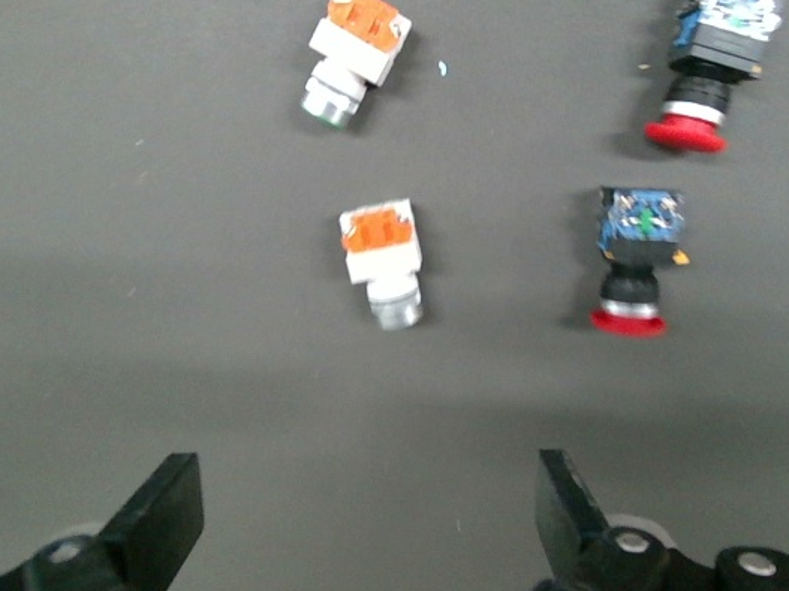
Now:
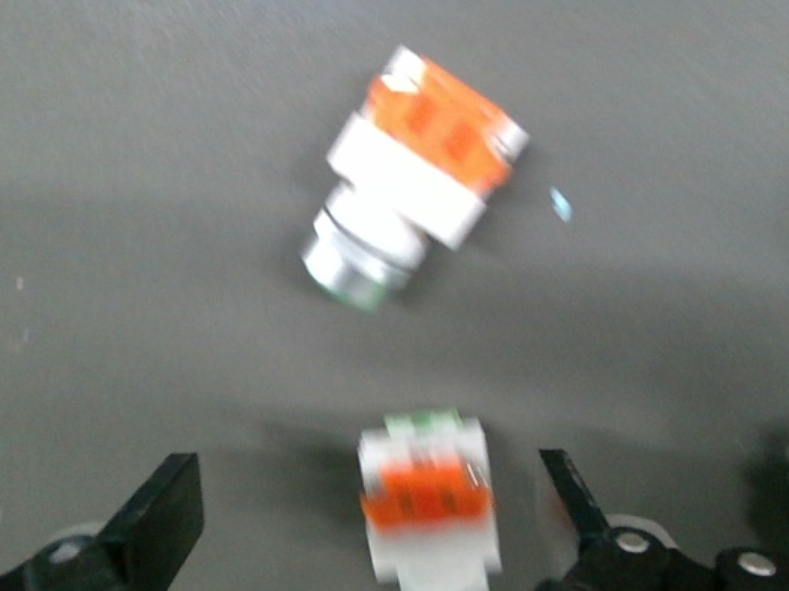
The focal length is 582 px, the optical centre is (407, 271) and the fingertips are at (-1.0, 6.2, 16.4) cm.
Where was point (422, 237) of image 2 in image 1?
[363, 82]
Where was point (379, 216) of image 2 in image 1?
[339, 72]
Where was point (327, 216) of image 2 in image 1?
[313, 78]
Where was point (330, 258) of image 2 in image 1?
[316, 102]
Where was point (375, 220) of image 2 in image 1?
[337, 74]
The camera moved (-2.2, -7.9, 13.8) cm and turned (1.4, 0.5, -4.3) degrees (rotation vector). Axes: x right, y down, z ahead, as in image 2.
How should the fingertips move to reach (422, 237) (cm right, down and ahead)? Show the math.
In image 1: (363, 82)
Lens distortion: small
Corrected for the turn = (363, 82) rotated by (-1.4, -0.5, 4.3) degrees = (372, 95)
Disparity in y = 95 - 237 = -142 px
Pixels from centre = 95 - 271 = -176 px
Depth = (focal length * move down - pixels from centre * move ahead) / disparity = (582 * (-7.9) - (-176) * 13.8) / (-142) = (-4597.8 - (-2428.8)) / (-142) = -2169 / (-142) = 15.3 cm
Right of the camera = (x - centre x) * depth / focal length = (422 - 407) * 15.3 / 582 = 0.4 cm
Down from the camera = (y - centre y) * depth / focal length = (237 - 271) * 15.3 / 582 = -0.9 cm
Offset = (right, down, depth) - fingertips = (0.4, -0.9, 15.3) - (-1.0, 6.2, 16.4) = (1.4, -7.1, -1.1) cm
Is that point where the fingertips would close? no
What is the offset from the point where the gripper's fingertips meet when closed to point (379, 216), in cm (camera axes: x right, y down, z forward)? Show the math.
In image 1: (339, 72)
Lens distortion: small
Corrected for the turn = (339, 72) rotated by (-1.4, -0.5, 4.3) degrees = (349, 83)
Disparity in y = 83 - 216 = -133 px
Pixels from centre = 83 - 271 = -188 px
Depth = (focal length * move down - pixels from centre * move ahead) / disparity = (582 * (-7.9) - (-188) * 13.8) / (-133) = (-4597.8 - (-2594.4)) / (-133) = -2003.4 / (-133) = 15.1 cm
Right of the camera = (x - centre x) * depth / focal length = (379 - 407) * 15.1 / 582 = -0.7 cm
Down from the camera = (y - centre y) * depth / focal length = (216 - 271) * 15.1 / 582 = -1.4 cm
Offset = (right, down, depth) - fingertips = (-0.7, -1.4, 15.1) - (-1.0, 6.2, 16.4) = (0.3, -7.6, -1.3) cm
Is that point where the fingertips would close? no
